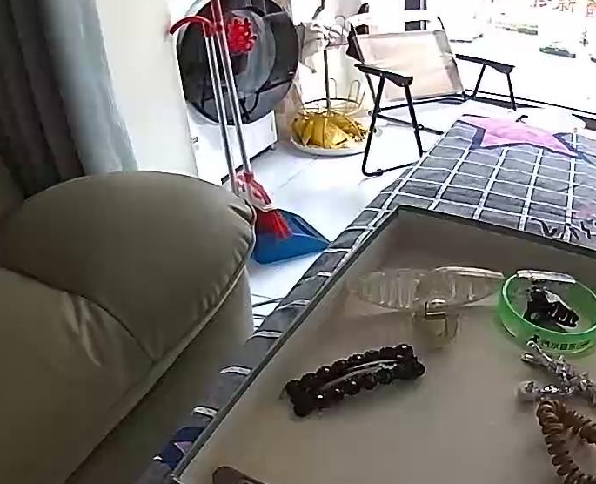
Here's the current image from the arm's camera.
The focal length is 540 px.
From the lens, the surface at [539, 272] is about thirty-six centimetres away.
The camera sees the surface at [226, 235] at a depth of sixty-four centimetres.
From the lens, the surface at [86, 260] is about sixty-two centimetres away.
Weighing the surface at [31, 145] against the surface at [551, 333] for camera distance, the nearer is the surface at [551, 333].
The surface at [218, 96] sits one hundred thirty-four centimetres from the camera.
The 3D distance between the surface at [378, 348] and the surface at [31, 145] comes to eighty-eight centimetres.
